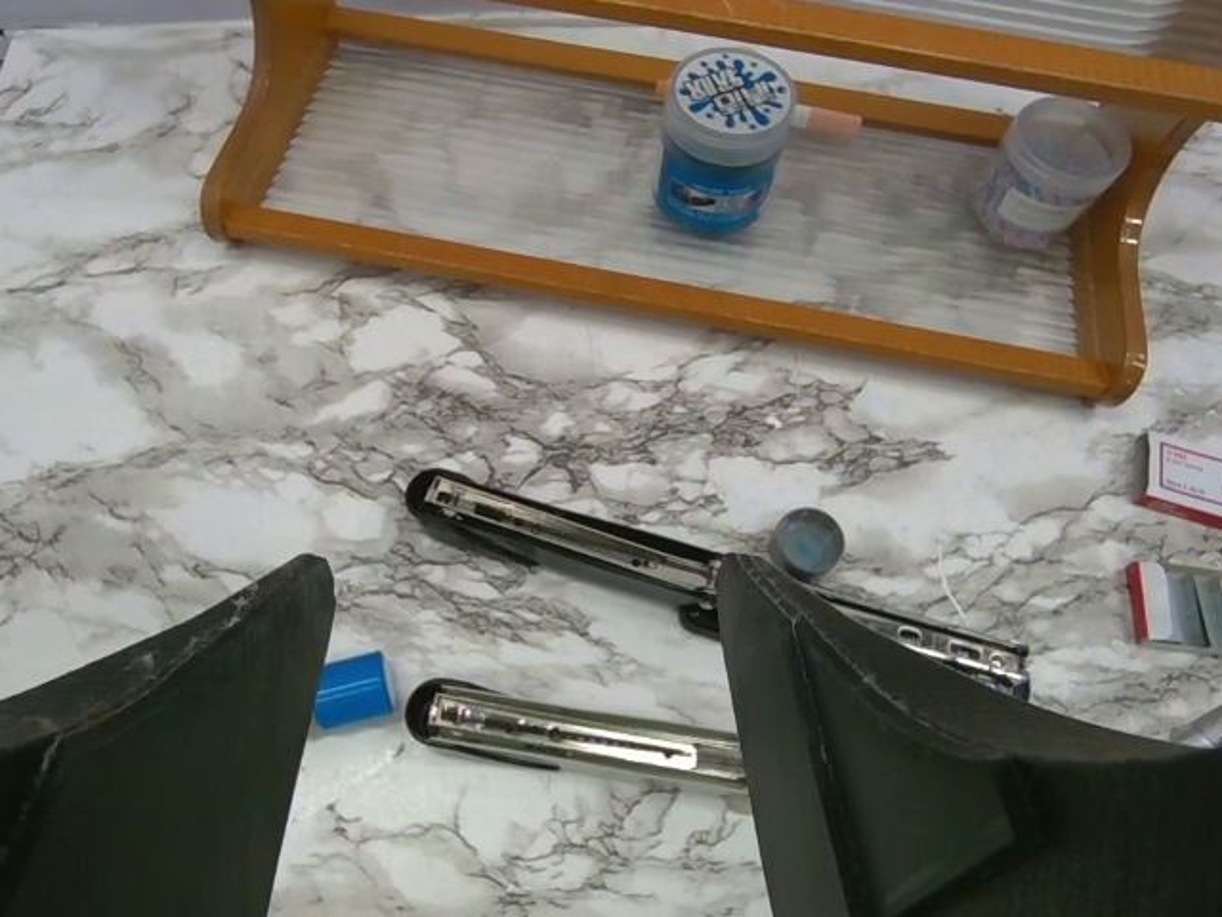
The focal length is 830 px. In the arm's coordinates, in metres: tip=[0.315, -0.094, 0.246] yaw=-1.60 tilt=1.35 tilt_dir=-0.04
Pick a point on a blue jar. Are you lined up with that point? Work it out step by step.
Blue jar: pixel (732, 94)
Where the gripper would land, going straight down: (529, 752)
Gap right in the picture ≈ 0.098 m
Gap up in the picture ≈ 0.302 m
Picture right, in the arm's axes = (cos(yaw), sin(yaw)) = (cos(-1.60), sin(-1.60)) = (-0.029, -1.000)
Picture up, in the arm's axes = (-sin(yaw), cos(yaw)) = (1.000, -0.029)
Move = gap right × picture right + gap up × picture up = 0.098 × (-0.029, -1.000) + 0.302 × (1.000, -0.029) = (0.299, -0.107) m
Target = tip + move = (0.315, -0.094) + (0.299, -0.107) = (0.614, -0.201) m
Length of the move = √(0.299² + (-0.107)²) = 0.318 m
Lined up (within 0.02 m)? 0.318 ≥ 0.02, so no
